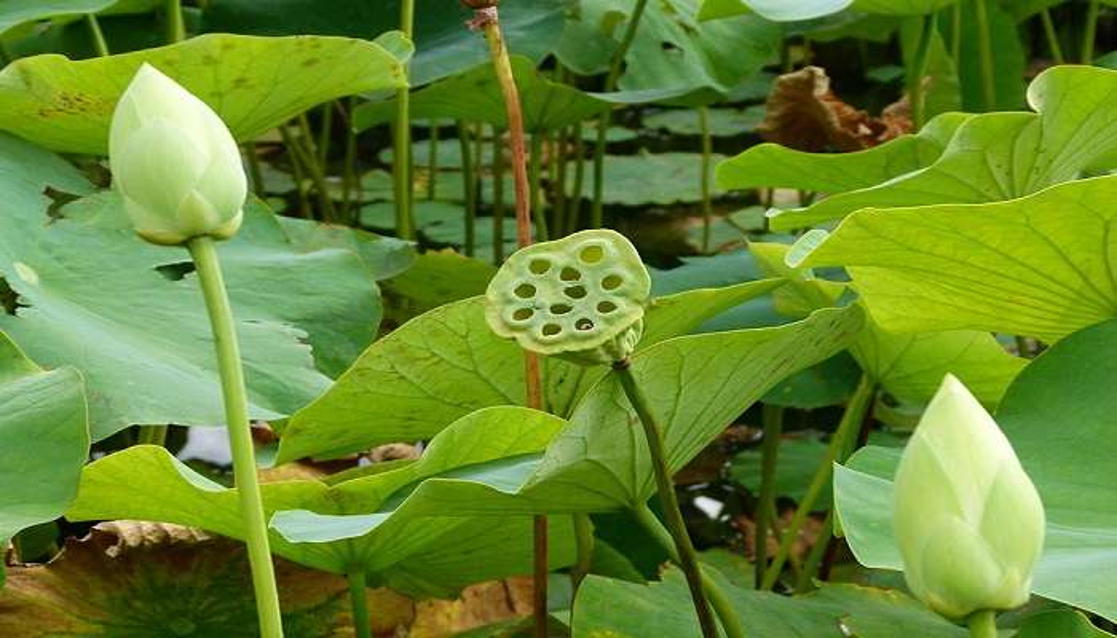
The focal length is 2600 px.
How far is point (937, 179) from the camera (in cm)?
164.8
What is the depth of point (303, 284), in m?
1.81
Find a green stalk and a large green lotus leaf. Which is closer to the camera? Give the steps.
Green stalk: pixel (824, 472), depth ≈ 181.9 cm
Large green lotus leaf: pixel (613, 428), depth ≈ 125.4 cm
Comparison: 125.4 < 181.9
Answer: large green lotus leaf
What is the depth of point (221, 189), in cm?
110.5
